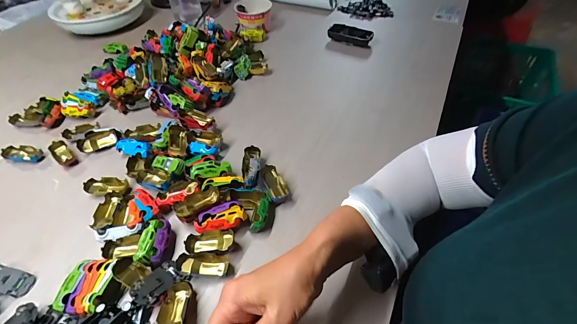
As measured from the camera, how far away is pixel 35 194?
495 mm

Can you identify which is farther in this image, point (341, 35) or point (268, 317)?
point (341, 35)

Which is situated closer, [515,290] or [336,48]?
[515,290]

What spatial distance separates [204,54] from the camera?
664 mm

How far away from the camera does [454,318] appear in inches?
8.57

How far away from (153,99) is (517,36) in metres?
1.50

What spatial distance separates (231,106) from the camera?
639 millimetres

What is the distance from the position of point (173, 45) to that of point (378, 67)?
0.47m

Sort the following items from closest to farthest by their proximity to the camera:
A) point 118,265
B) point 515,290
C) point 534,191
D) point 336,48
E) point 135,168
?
1. point 515,290
2. point 534,191
3. point 118,265
4. point 135,168
5. point 336,48

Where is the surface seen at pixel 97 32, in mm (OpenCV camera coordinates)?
(-503, -340, 801)

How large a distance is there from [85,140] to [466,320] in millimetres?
619

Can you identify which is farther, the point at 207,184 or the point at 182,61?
the point at 182,61

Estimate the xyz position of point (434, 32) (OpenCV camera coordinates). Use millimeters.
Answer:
(352, -311, 734)

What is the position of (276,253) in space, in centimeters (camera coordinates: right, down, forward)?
(-1.6, 12.6, 42.1)

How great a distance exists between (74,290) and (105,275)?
0.04 metres

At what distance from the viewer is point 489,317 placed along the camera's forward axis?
20.1 centimetres

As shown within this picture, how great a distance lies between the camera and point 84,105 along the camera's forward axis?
60.1cm

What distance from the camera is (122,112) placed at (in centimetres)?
62.8

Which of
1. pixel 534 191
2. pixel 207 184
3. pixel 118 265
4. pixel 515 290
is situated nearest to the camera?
pixel 515 290

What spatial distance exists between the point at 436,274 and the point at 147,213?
0.37 meters

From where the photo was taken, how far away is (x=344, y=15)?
76.5 cm

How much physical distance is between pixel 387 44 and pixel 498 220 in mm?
583

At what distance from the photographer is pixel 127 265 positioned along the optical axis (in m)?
0.39
